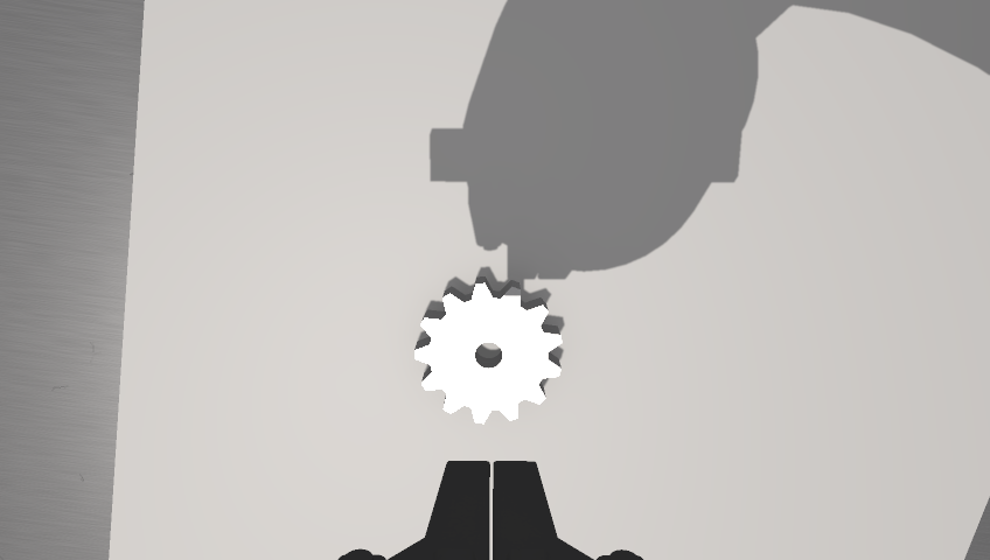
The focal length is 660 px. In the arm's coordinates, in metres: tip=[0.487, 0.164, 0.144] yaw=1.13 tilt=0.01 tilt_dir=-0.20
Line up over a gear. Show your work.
Gear: at (480, 372)
Spot straight below the gripper: (491, 347)
Offset right in the image ≈ -0.004 m
Offset up in the image ≈ -0.005 m
Image right, in the arm's axes = (cos(yaw), sin(yaw)) = (cos(1.13), sin(1.13)) = (0.427, 0.904)
Image up, in the arm's axes = (-sin(yaw), cos(yaw)) = (-0.904, 0.427)
Move = offset right × image right + offset up × image up = -0.004 × (0.427, 0.904) + (-0.005) × (-0.904, 0.427) = (0.003, -0.006) m
Target = tip + move = (0.487, 0.164) + (0.003, -0.006) = (0.490, 0.158) m
Distance to move = √(0.003² + (-0.006)²) = 0.007 m
Lined up already (within 0.02 m)? 0.007 < 0.02, so yes
